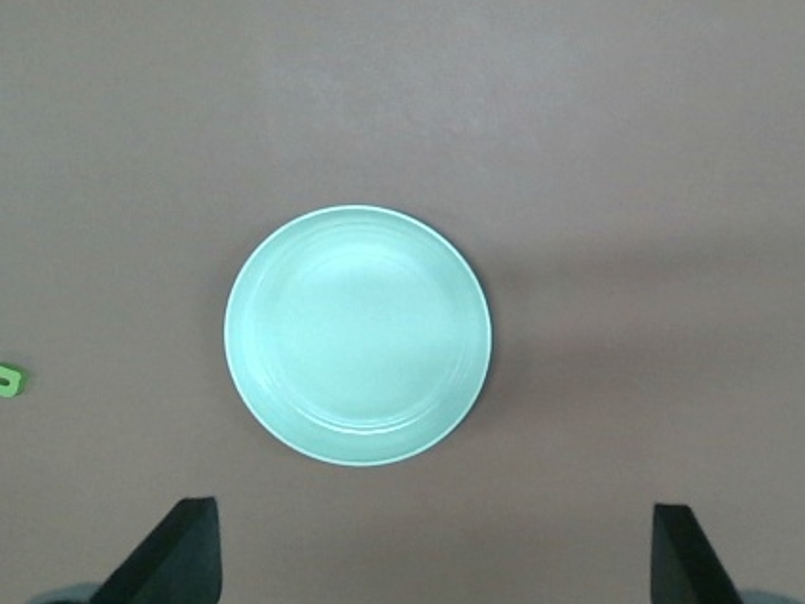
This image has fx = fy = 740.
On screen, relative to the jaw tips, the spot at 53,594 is lower.
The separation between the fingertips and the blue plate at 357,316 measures 410mm.
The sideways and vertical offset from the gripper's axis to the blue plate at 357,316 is 87mm to the left and 36mm down.
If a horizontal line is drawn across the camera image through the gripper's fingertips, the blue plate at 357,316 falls above it.
